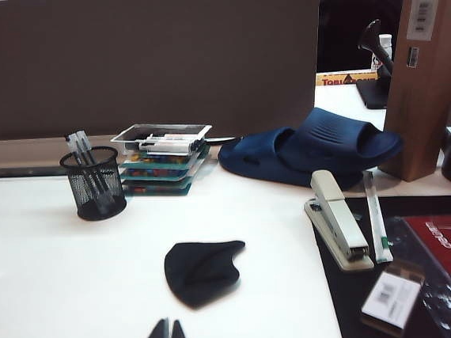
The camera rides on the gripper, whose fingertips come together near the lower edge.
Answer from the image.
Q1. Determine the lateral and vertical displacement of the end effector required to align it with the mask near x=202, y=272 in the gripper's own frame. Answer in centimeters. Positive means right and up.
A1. [+0.3, -23.8]

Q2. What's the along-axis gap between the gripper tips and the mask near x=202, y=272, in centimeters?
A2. 26.2

